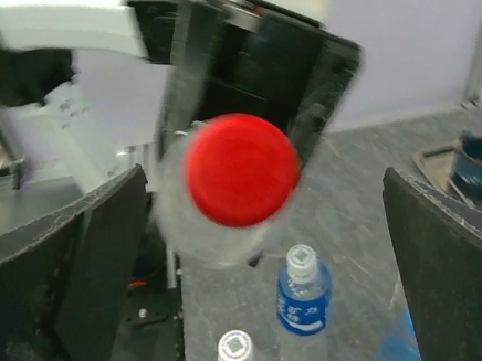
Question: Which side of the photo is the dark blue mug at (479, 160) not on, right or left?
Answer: Left

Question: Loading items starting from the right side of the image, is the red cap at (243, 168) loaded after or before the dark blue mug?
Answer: After

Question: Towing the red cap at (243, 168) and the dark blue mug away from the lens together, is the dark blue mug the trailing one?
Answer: No

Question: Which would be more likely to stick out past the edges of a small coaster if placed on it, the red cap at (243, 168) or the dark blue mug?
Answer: The dark blue mug

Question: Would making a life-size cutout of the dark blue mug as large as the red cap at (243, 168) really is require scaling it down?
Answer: Yes

